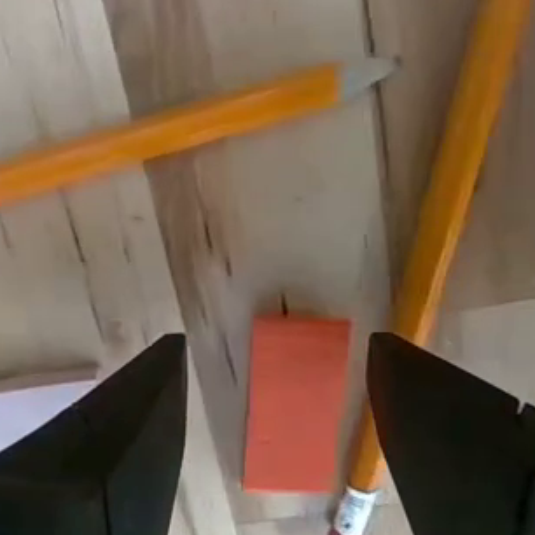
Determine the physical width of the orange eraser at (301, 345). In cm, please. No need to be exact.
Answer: 2 cm
